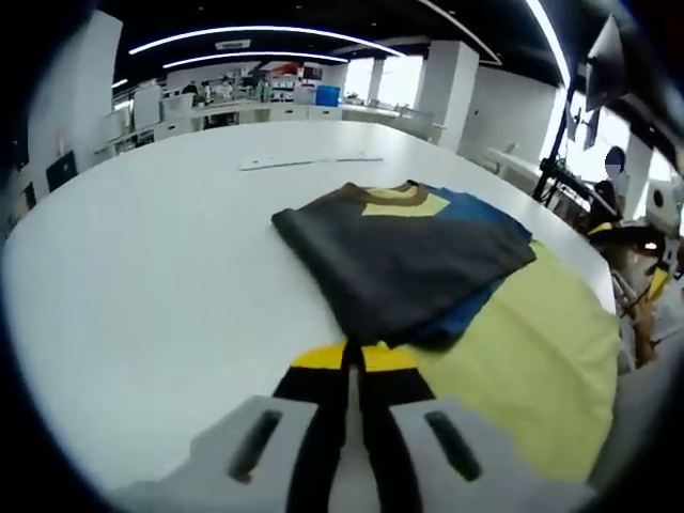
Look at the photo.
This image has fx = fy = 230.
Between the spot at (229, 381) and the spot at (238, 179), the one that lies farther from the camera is the spot at (238, 179).
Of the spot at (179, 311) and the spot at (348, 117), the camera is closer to the spot at (179, 311).
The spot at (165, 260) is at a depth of 0.155 meters.
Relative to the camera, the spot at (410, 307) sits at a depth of 0.146 meters.
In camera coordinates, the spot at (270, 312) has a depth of 0.139 meters.
